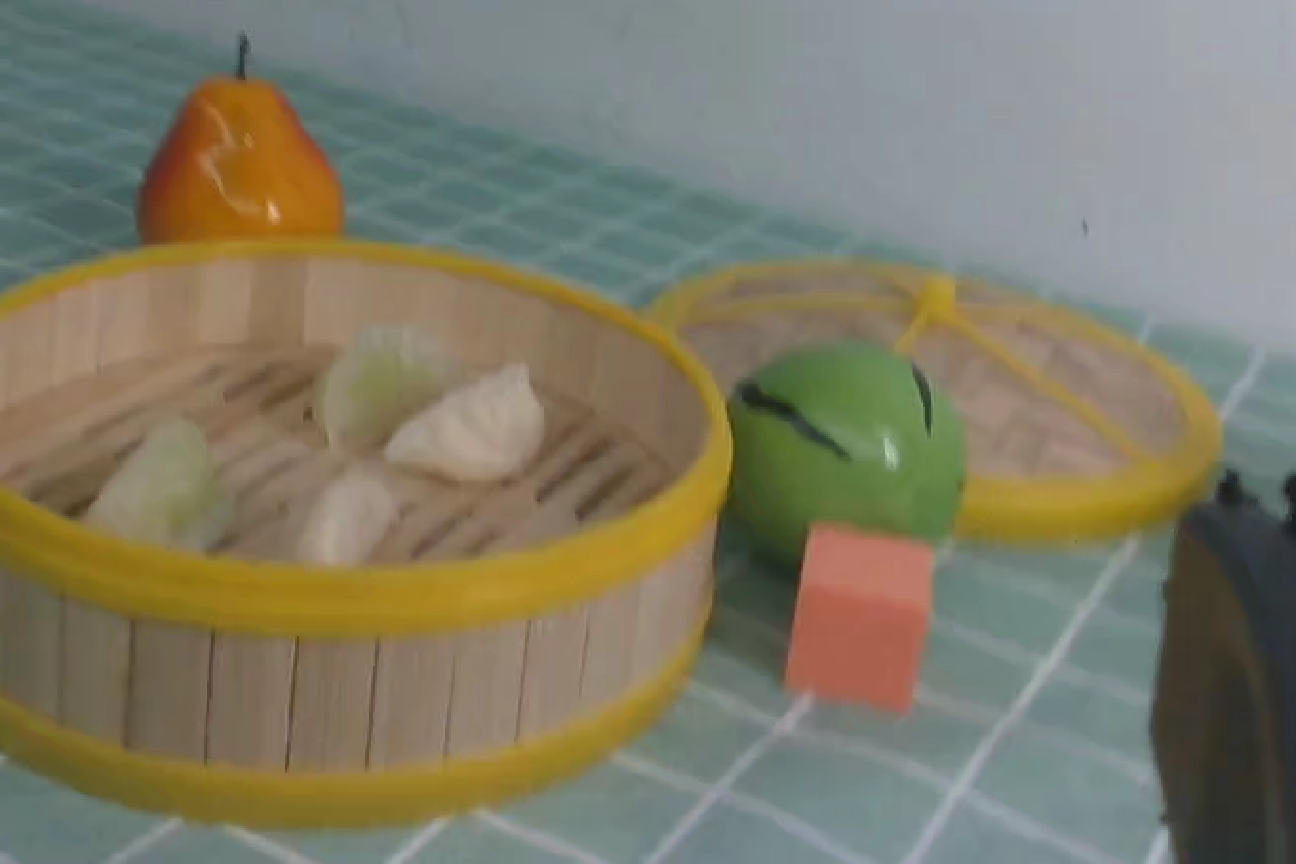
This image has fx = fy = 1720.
(1) Packing a shelf left to right in the order shown in the photo, does the dumpling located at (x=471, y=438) go in after or before the glossy green ball?
Solution: before
(2) Would a leftward swipe starting at the glossy green ball, as seen by the camera, head toward the dumpling?
Solution: yes
